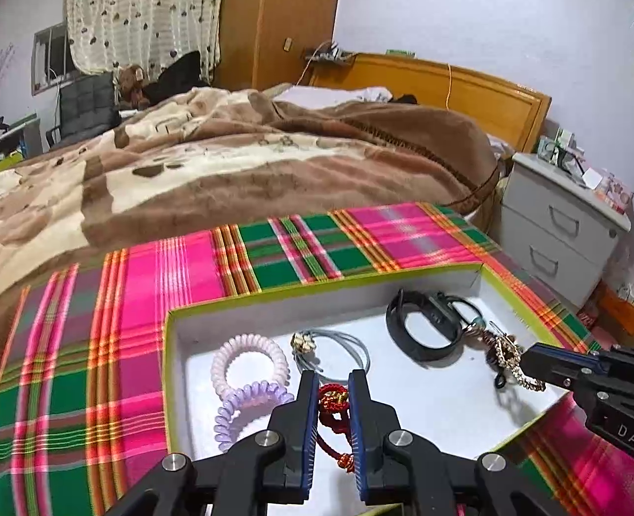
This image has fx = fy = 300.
I'd like the distance from the camera to point column 235, row 221.
A: 69.0 centimeters
B: 47.9 centimeters
=> B
Figure out whether point column 317, row 162 or point column 196, row 208 is nearer the camera.
A: point column 317, row 162
B: point column 196, row 208
=> B
Quick one: point column 493, row 456 or point column 243, row 282, which is farther out from the camera?
A: point column 493, row 456
B: point column 243, row 282
=> B
Calculate the distance from point column 235, row 221 to point column 243, row 282.
A: 24.1 centimeters
B: 47.2 centimeters
=> A
